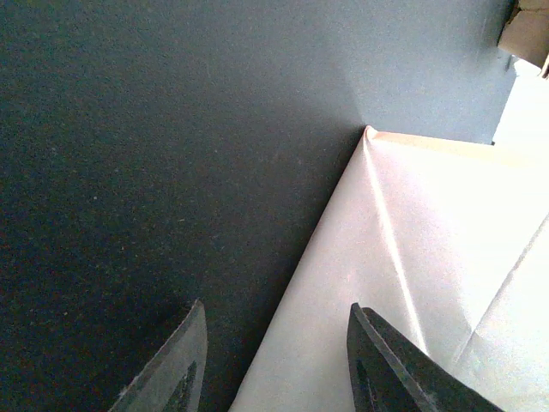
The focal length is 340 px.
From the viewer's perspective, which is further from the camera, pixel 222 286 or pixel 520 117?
pixel 520 117

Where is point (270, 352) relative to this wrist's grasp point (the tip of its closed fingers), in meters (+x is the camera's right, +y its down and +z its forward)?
(-0.003, 0.026, 0.041)

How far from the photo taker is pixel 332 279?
0.139 metres

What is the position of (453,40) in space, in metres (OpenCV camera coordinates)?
(0.102, -0.096, 0.191)

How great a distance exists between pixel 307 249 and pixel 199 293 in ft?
0.200

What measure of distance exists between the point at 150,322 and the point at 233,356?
0.054 m

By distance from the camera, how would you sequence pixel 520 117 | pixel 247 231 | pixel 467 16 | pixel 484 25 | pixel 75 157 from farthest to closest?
pixel 520 117, pixel 484 25, pixel 467 16, pixel 247 231, pixel 75 157

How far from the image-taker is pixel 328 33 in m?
0.095

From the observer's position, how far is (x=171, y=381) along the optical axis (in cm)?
6.7

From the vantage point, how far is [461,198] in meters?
0.125

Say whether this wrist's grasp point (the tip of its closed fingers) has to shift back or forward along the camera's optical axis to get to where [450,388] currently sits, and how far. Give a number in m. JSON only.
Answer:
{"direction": "back", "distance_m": 0.040}

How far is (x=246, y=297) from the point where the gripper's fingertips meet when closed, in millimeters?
25

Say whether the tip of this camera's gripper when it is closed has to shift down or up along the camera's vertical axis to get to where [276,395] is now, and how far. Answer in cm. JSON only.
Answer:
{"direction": "down", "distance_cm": 3.8}

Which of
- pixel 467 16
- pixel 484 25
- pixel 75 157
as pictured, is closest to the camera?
pixel 75 157

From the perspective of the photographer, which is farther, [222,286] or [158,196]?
[222,286]

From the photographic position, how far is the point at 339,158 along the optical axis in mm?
134

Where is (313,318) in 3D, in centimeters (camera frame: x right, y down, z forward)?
(1.5, 4.4, 13.5)

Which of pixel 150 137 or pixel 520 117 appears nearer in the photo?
pixel 150 137

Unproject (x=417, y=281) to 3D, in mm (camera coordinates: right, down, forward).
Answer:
(54, 28, 127)

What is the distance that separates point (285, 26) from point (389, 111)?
91mm

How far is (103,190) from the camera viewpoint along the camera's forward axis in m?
0.061

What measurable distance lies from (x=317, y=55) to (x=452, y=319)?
9.7cm

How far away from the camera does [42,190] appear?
5.3 centimetres

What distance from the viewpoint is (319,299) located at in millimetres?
138

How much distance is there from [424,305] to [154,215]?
0.100m

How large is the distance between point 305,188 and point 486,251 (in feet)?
0.227

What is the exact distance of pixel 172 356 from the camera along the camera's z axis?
0.221 feet
